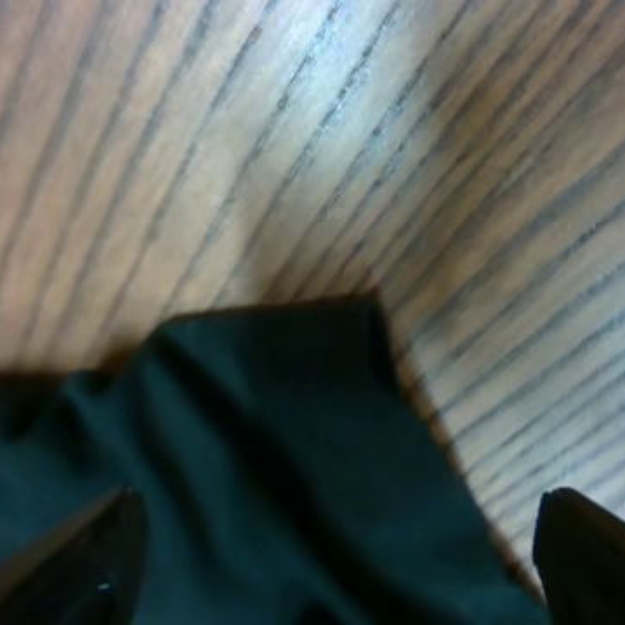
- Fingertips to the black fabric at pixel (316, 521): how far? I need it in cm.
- 6.1 centimeters
